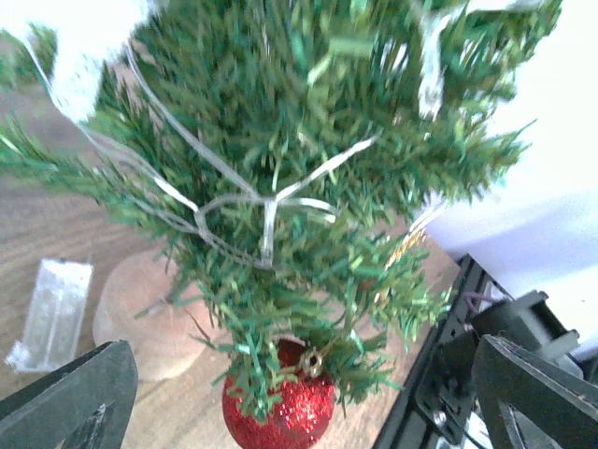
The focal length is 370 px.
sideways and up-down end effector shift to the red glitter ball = 0.00 metres to the left / 0.05 metres down.
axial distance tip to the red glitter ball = 0.02 metres.
